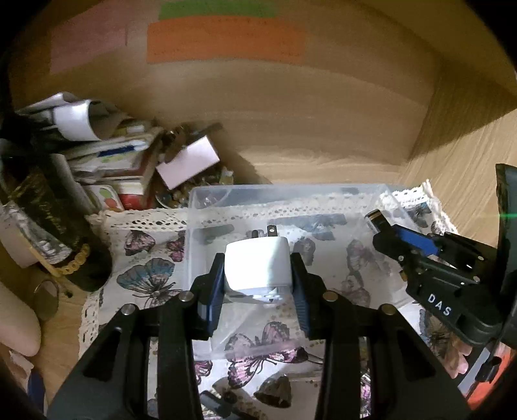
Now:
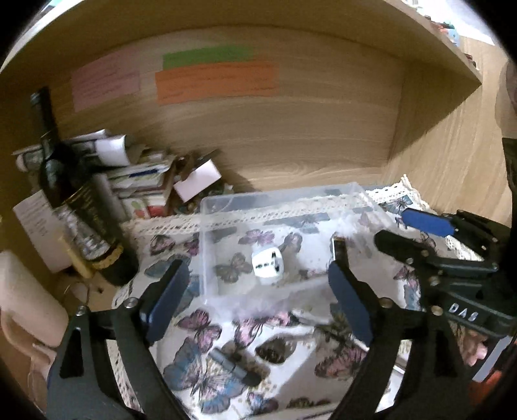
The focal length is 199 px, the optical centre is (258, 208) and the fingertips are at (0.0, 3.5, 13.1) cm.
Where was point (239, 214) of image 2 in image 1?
[239, 210]
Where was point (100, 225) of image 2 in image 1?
[57, 224]
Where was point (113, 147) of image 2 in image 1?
[75, 116]
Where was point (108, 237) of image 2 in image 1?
[69, 238]
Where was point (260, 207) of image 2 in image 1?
[265, 202]
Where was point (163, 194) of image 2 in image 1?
[140, 180]
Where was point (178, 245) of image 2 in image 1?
[159, 246]
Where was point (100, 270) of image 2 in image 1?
[64, 275]
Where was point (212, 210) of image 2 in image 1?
[204, 203]
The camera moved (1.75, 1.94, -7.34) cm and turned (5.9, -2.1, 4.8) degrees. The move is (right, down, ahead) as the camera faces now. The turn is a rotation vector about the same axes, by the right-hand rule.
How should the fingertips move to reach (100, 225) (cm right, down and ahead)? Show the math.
Same point in image 1: (57, 224)
Lens distortion: too large to triangulate
Estimated depth ≈ 18.7 cm
Right of the camera ≈ -19.4 cm
Down from the camera ≈ 2.1 cm
From the fingertips = (right, down, depth) - fingertips = (-19.4, 2.1, 18.7) - (0.0, 3.5, 13.1) = (-19.4, -1.4, 5.6) cm
Would closing now pinch that exact spot? no
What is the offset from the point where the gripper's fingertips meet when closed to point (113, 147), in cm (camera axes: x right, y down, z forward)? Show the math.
Same point in image 1: (75, 116)
Lens distortion: too large to triangulate
Estimated depth ≈ 18.7 cm
Right of the camera ≈ -17.7 cm
Down from the camera ≈ -7.5 cm
From the fingertips = (right, down, depth) - fingertips = (-17.7, -7.5, 18.7) - (0.0, 3.5, 13.1) = (-17.7, -11.0, 5.6) cm
Would closing now pinch that exact spot? no
